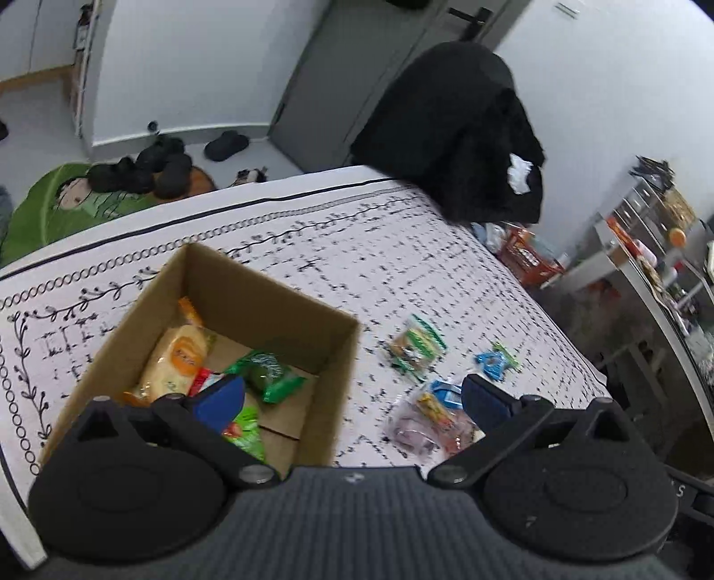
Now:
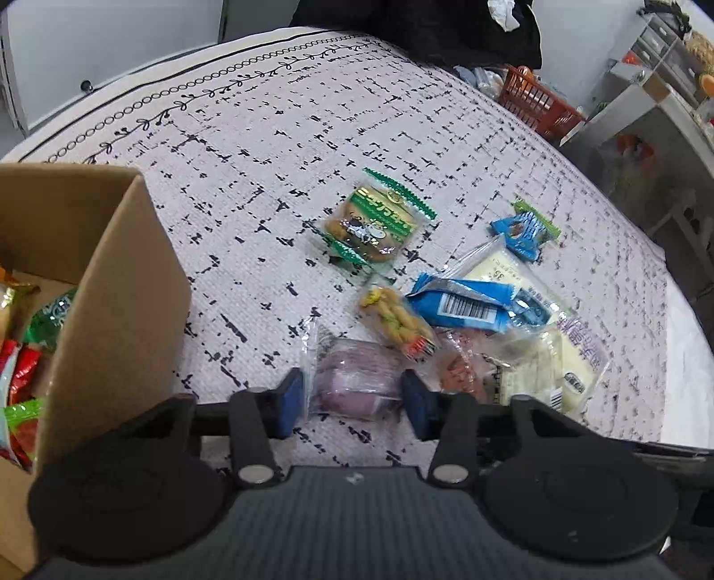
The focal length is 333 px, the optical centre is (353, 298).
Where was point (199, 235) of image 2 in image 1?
hidden
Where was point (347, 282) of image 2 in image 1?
[399, 378]
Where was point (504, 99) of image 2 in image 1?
[503, 255]
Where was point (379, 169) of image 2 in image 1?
[417, 313]
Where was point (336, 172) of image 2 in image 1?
[394, 311]
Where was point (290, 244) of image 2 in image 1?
[371, 353]
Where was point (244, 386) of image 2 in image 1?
[349, 422]
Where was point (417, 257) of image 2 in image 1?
[433, 370]
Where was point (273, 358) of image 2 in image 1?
[364, 409]
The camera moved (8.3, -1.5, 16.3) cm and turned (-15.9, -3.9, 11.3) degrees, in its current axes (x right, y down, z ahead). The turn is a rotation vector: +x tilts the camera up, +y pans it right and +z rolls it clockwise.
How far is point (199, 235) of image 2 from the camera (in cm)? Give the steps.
In image 1: hidden, so can't triangulate
Depth by eye ≈ 18.5 cm
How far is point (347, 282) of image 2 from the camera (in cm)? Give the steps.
In image 1: (399, 378)
Lens distortion: small
Corrected for the turn = (399, 378) rotated by (15.9, 3.9, -11.3) degrees = (427, 272)
Parallax in x = 427 - 347 = 80 px
Pixels from centre = 427 - 353 = 74 px
Depth = (focal length · move right - pixels from centre · move ahead) / parallax = (333 · 8.3 - 74 · 16.3) / 80 = (2763.9 - 1206.2) / 80 = 1557.7 / 80 = 19.5 cm
